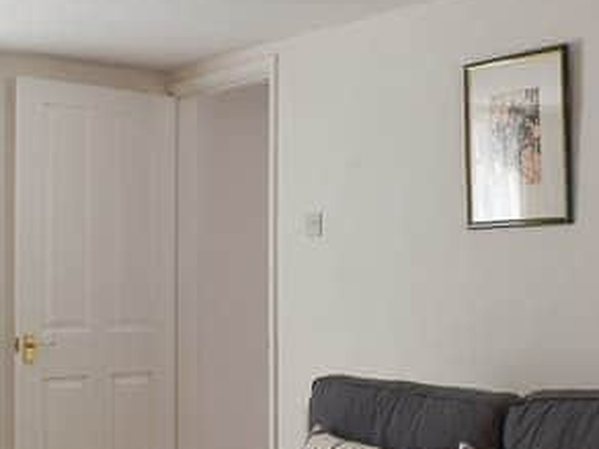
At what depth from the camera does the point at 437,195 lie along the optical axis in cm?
435

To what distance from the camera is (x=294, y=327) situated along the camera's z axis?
499cm

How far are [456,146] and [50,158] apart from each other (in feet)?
6.49

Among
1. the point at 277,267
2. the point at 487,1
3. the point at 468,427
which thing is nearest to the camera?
the point at 468,427

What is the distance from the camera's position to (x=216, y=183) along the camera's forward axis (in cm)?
591

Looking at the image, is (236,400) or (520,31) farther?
(236,400)

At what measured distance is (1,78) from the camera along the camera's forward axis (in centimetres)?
539

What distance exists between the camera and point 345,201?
475cm

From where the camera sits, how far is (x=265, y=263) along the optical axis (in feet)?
20.0

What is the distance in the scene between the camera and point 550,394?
3.36 metres

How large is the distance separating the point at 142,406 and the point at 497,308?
216cm

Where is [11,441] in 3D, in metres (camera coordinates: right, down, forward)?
(-1.29, 0.97, 5.35)

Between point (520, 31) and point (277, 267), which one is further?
point (277, 267)

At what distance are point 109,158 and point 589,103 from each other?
249cm

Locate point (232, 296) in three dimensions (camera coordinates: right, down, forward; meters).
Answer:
(-0.33, 0.35, 5.95)

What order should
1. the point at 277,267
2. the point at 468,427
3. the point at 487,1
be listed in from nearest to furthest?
the point at 468,427
the point at 487,1
the point at 277,267

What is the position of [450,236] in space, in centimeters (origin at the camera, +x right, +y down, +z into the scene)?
(53, 4, 428)

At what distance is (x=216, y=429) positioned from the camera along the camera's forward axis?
231 inches

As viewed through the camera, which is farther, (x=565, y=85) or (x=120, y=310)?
(x=120, y=310)

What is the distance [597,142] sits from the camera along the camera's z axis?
3788mm

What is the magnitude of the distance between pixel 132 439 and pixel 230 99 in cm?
172

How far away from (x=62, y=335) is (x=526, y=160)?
238cm

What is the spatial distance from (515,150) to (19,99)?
7.63 ft
